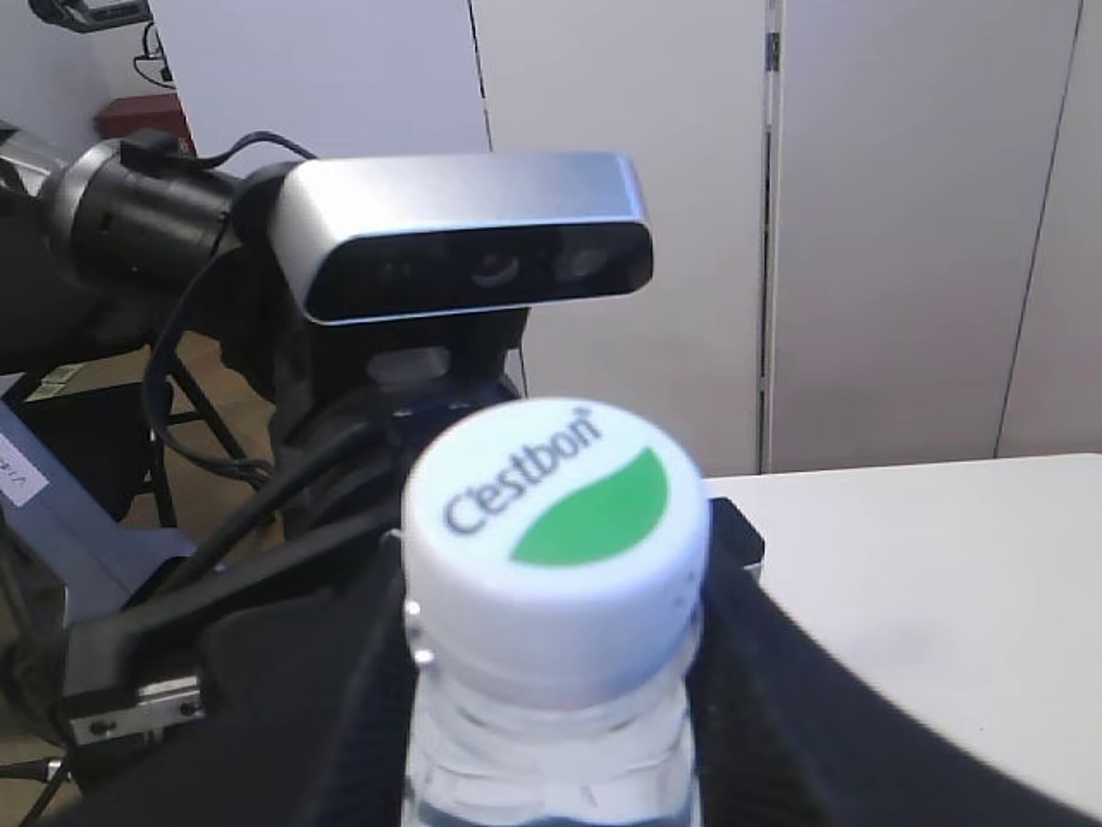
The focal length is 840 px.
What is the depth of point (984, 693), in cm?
56.1
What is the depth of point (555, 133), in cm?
115.8
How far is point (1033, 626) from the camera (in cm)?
60.1
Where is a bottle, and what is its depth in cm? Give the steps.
Position in the image: (557, 512)
Edge pixels: (405, 613), (698, 613)
Size in the image = 698 - 405 = 293 px
Physical size ≈ 3.3 cm
Distance from the camera = focal length · physical size / size in the image = 840 · 3.3 / 293 = 9.5 cm
